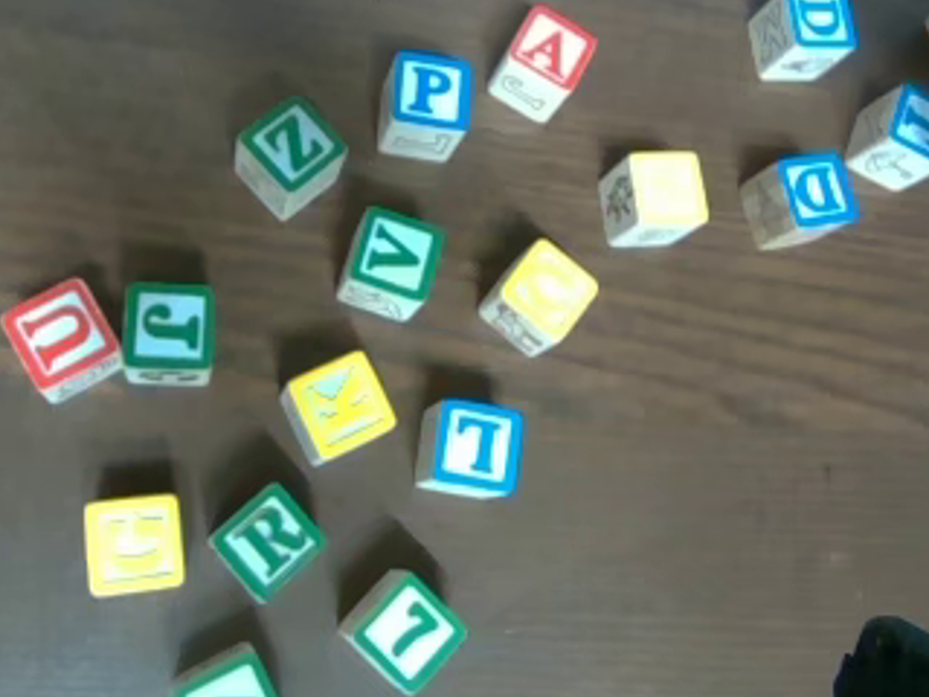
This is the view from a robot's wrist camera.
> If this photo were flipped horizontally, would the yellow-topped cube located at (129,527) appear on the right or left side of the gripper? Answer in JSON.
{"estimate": "right"}
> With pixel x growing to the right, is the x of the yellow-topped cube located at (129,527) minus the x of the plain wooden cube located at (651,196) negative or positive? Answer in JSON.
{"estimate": "negative"}
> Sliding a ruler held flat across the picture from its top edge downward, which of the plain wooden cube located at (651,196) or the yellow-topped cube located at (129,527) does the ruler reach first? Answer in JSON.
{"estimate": "the plain wooden cube"}
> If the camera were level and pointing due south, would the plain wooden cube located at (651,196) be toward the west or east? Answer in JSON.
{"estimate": "west"}
